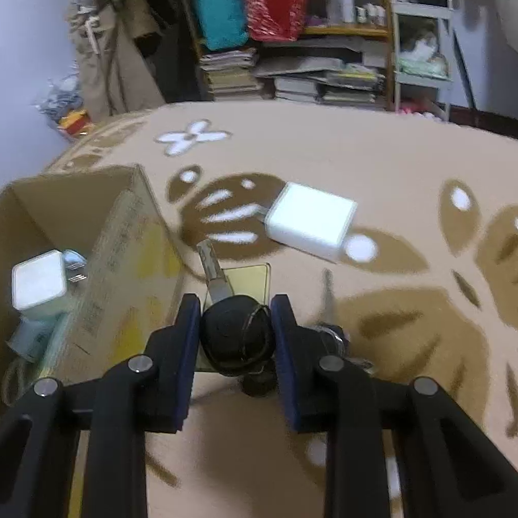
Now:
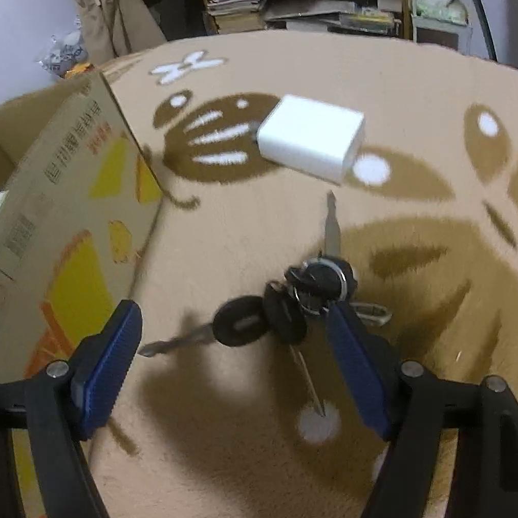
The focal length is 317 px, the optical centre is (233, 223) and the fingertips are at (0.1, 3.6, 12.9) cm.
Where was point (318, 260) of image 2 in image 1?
[317, 327]
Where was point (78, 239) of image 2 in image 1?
[128, 315]
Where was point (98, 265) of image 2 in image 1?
[141, 334]
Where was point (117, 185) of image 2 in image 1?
[152, 265]
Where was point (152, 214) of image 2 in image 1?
[174, 286]
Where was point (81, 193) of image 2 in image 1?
[130, 276]
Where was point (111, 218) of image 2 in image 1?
[149, 295]
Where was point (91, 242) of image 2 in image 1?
[137, 316]
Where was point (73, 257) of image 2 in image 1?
[125, 330]
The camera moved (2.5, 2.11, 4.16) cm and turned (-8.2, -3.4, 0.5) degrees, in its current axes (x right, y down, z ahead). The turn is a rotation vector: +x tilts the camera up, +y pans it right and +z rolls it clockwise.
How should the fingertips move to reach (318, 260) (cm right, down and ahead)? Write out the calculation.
Match in image 1: (317, 327)
Lens distortion: too large to triangulate
Estimated depth ~ 15.5 cm
Right of the camera ~ 4.3 cm
Down from the camera ~ 1.9 cm
From the fingertips = (right, down, depth) - fingertips = (4.3, 1.9, 15.5) - (0.1, 3.6, 12.9) = (4.2, -1.7, 2.6) cm
Would the fingertips close on that exact spot? no
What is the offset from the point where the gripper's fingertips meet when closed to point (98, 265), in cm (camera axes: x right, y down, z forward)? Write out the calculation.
Match in image 1: (141, 334)
Lens distortion: large, but it mostly cancels out here
Without the rotation = (141, 334) rotated by (8.2, 3.4, -0.5) degrees = (165, 285)
Parallax in x = 165 - 98 = 67 px
Pixels from centre = 165 - 233 = -68 px
Depth = (focal length * move right - pixels from centre * move ahead) / parallax = (317 * 2.5 - (-68) * 4.16) / 67 = (792.5 - (-282.88)) / 67 = 1075.38 / 67 = 16.1 cm
Right of the camera ~ -7.4 cm
Down from the camera ~ 2.3 cm
From the fingertips = (right, down, depth) - fingertips = (-7.4, 2.3, 16.1) - (0.1, 3.6, 12.9) = (-7.5, -1.3, 3.2) cm
Would the fingertips close on that exact spot? no
